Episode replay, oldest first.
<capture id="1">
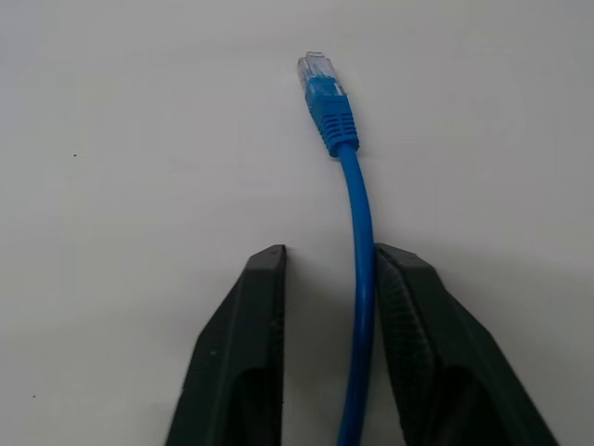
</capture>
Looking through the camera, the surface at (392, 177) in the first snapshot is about 110 millimeters away.
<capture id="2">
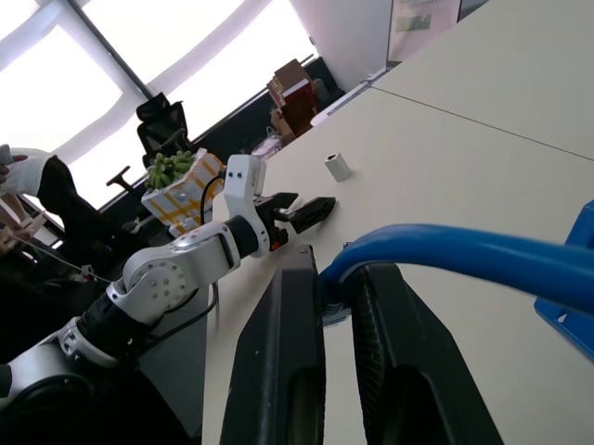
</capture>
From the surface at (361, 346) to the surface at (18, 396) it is 355 millimeters.
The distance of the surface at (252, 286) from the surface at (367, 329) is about 384 millimeters.
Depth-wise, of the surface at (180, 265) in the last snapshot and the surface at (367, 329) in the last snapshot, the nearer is the surface at (367, 329) in the last snapshot.
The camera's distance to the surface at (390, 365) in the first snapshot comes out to 78 millimeters.
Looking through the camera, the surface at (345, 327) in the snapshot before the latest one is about 95 millimeters away.
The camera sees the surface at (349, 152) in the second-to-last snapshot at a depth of 103 millimeters.
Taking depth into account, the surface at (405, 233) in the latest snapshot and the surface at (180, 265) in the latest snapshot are 332 millimeters apart.
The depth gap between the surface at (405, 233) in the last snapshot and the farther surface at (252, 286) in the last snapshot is 383 millimeters.
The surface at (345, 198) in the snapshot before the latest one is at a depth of 108 millimeters.
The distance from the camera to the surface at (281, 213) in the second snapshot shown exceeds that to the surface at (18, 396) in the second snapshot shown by 148 millimeters.
